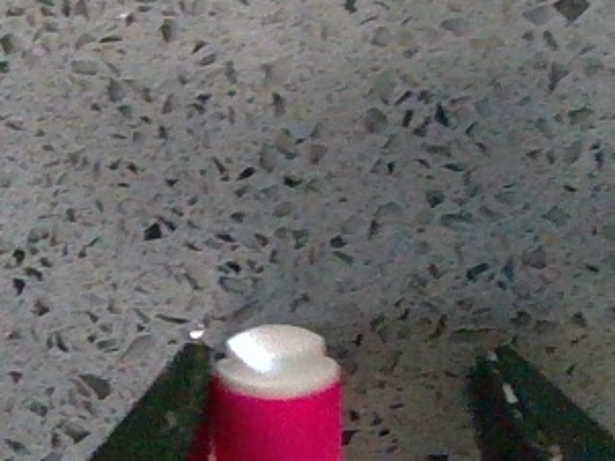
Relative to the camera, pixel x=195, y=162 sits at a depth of ten centimetres.
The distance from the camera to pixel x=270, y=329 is ten centimetres.
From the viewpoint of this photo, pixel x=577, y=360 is ten centimetres away.
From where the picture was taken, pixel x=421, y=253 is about ten centimetres away.
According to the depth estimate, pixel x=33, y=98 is ten centimetres from the camera.
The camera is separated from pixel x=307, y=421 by nine centimetres.
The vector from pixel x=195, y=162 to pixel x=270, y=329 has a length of two centimetres.
